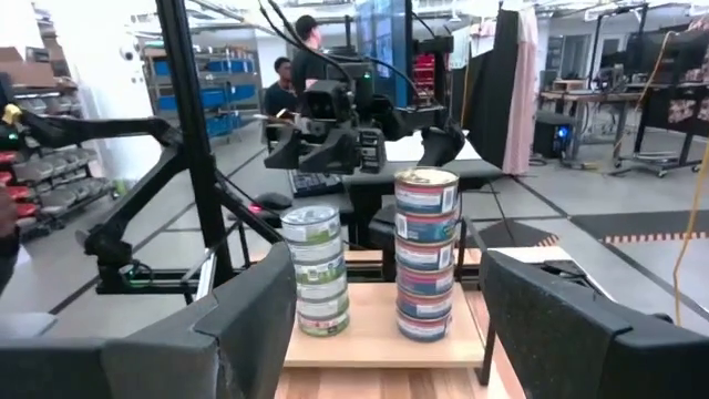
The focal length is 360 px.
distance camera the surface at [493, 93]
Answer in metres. 4.0m
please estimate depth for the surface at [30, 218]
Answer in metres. 3.4m
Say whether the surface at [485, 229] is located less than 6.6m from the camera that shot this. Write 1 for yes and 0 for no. 1
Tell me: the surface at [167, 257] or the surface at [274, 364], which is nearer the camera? the surface at [274, 364]
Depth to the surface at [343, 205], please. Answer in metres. 1.0m
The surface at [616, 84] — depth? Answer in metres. 4.6m
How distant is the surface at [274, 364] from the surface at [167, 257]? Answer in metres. 3.2m
